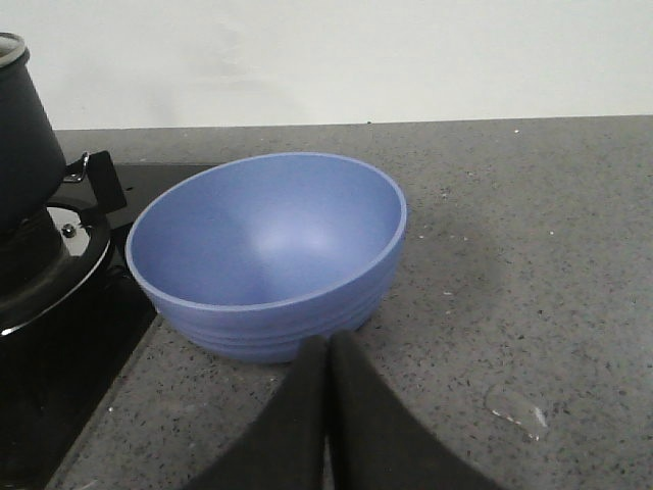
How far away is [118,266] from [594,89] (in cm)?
46.4

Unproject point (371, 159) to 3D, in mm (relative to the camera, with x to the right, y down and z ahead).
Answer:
(39, -70, 466)

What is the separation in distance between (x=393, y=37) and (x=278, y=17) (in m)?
0.117

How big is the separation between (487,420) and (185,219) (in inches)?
7.64

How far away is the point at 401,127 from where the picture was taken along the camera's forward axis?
51.9 centimetres

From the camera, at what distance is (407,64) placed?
20.15 inches

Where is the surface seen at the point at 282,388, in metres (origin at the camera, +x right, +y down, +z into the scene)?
(-0.008, 0.027, 0.088)

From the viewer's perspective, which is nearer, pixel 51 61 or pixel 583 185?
pixel 583 185

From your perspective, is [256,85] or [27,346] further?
[256,85]

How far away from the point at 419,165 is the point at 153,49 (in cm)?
32.2

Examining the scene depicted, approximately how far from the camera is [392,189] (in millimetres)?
282

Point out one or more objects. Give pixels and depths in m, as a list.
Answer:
- periwinkle bowl [267, 250]: 0.328 m
- counter [571, 265]: 0.318 m
- pot [22, 134]: 0.297 m

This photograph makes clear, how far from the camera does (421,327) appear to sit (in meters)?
0.287

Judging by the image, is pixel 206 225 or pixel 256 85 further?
pixel 256 85

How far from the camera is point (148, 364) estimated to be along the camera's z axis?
285 mm

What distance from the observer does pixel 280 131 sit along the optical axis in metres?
0.542

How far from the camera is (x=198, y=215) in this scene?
0.300 m

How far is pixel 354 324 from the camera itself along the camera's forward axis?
23.8 cm
